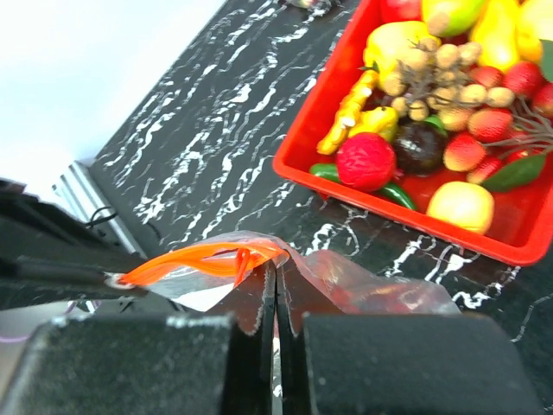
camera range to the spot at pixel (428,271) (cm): 38.1
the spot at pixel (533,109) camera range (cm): 33.9
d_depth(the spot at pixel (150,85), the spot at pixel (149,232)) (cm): 15.4
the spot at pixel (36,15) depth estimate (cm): 58.2
